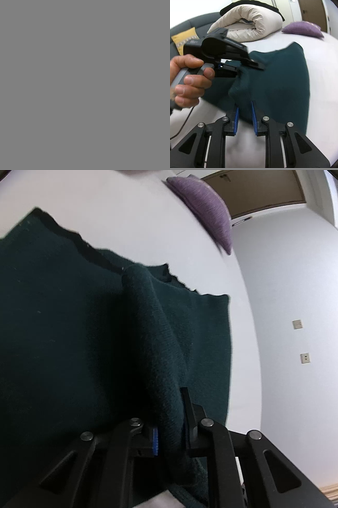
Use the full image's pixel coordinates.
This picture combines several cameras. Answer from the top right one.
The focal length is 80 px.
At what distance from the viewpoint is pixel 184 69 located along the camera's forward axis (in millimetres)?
103

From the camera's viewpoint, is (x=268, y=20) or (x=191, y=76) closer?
(x=191, y=76)

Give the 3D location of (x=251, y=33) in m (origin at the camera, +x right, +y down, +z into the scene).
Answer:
(-0.013, -0.391, 0.540)

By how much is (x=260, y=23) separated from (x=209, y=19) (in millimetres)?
1261

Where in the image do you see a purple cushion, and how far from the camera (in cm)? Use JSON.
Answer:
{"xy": [302, 29], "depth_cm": 47.9}

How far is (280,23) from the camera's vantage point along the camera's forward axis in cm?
76.6

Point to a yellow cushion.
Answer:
(183, 38)

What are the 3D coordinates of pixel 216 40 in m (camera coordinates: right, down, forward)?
(-0.055, -0.066, 0.099)

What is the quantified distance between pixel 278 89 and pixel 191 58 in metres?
0.171

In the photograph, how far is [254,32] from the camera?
1.732 feet

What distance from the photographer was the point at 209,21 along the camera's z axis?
0.987 metres

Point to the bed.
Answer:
[330,103]

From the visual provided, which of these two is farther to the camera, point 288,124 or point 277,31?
point 277,31

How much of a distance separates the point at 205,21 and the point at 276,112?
66.21 inches

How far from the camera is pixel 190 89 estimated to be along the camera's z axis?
95 mm

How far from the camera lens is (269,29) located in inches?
22.75

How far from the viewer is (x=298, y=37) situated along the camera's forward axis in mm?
490

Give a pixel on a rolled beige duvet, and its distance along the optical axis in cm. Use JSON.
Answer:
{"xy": [250, 27], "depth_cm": 56.3}

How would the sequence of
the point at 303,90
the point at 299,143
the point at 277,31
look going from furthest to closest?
the point at 277,31, the point at 303,90, the point at 299,143

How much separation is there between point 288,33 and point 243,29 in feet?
1.427

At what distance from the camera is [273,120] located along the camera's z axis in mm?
75
